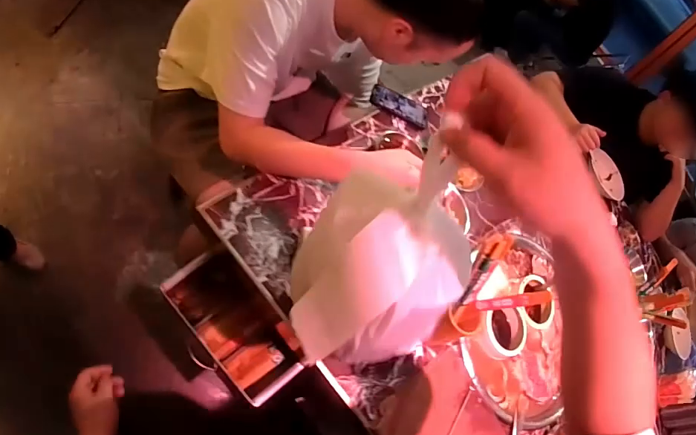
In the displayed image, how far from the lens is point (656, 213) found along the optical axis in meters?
1.397

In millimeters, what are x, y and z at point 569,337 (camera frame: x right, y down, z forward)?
(187, 88, 335)

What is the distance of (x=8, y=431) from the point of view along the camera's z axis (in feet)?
3.493

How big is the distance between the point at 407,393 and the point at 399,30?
0.654 meters

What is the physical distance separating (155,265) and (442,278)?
4.320ft

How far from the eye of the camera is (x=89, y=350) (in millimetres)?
1267

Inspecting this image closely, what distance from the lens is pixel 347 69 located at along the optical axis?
1.163m

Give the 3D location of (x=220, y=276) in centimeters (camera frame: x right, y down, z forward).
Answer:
(-24.2, 11.2, 83.7)

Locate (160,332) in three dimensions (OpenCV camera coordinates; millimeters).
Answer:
(-620, 378, 1387)

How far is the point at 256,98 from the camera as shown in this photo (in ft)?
2.675

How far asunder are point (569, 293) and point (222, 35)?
759mm

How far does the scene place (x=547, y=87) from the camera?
1.363 meters

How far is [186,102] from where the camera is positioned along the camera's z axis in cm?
102.0

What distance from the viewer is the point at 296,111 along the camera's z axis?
4.067 feet

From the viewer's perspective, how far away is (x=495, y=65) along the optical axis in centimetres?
27.0
